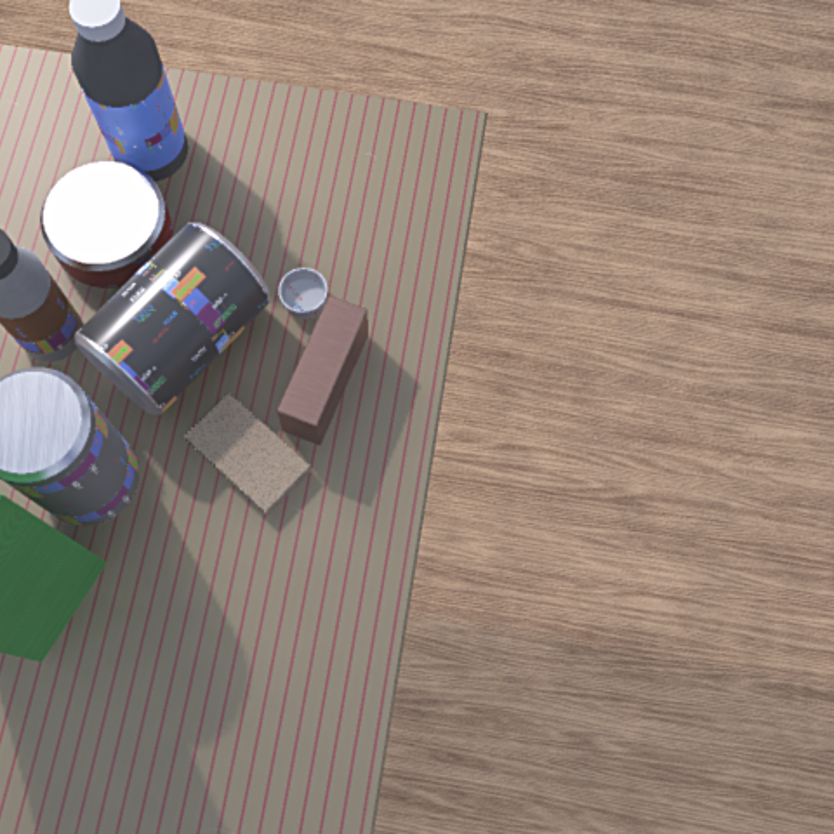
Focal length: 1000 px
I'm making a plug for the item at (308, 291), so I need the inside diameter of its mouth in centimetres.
3.1
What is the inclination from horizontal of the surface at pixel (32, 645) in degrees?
90
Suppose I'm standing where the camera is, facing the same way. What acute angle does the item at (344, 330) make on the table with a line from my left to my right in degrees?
69
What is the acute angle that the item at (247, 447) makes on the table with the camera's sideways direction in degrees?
42
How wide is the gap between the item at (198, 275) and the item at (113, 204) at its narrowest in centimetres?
1.5
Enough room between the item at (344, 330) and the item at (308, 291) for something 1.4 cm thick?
No
